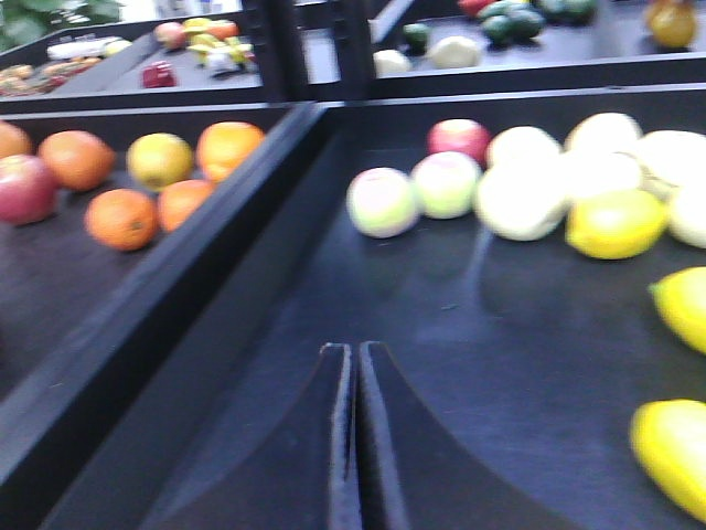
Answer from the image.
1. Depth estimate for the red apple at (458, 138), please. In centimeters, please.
67.4
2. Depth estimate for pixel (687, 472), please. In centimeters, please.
30.3
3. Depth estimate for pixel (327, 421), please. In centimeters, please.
8.4
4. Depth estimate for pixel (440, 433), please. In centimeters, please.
8.2
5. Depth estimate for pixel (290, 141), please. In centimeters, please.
73.1
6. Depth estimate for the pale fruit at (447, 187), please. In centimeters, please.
60.6
